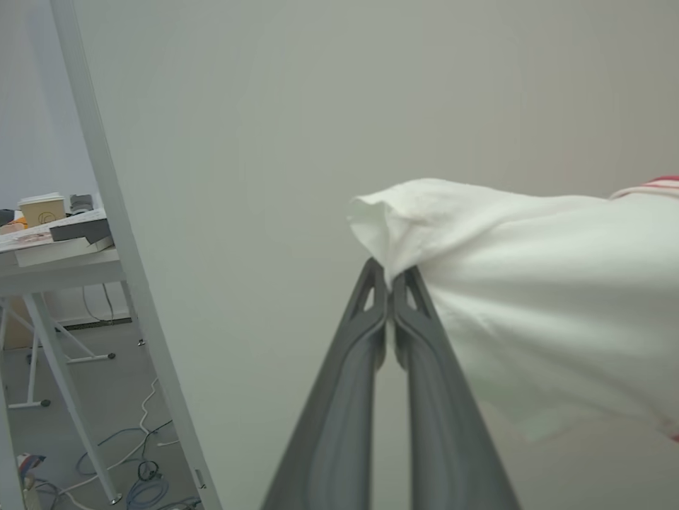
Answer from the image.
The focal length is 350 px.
Operator: Ranking point column 110, row 385 and point column 315, row 59 by distance from the camera, which comes out farther?
Robot: Point column 110, row 385
Operator: When you look at this picture and think about how far things are from the camera, which would you say is nearer, point column 262, row 480 or point column 101, row 319?
Robot: Point column 262, row 480
Operator: Let me check the distance from point column 101, row 319 to point column 138, row 102.
Robot: ~255.5 centimetres
Operator: Is point column 138, row 102 nearer than 20 centimetres to the camera or not? Write 1 for yes and 0 for no.
Robot: 0
Operator: Distance of point column 315, row 59 relative to point column 95, row 82?
Robot: ~21.1 centimetres
Operator: How far is point column 80, row 49 from me, looking through this camera?
Robot: ~33.0 centimetres
Operator: What's the depth of point column 95, row 82 in this frame?
Robot: ~33.7 centimetres
